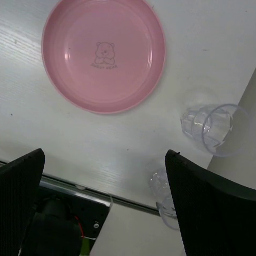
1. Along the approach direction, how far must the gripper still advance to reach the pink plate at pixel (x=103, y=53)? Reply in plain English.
It's 23.9cm.
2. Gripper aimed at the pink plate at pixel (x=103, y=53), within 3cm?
No.
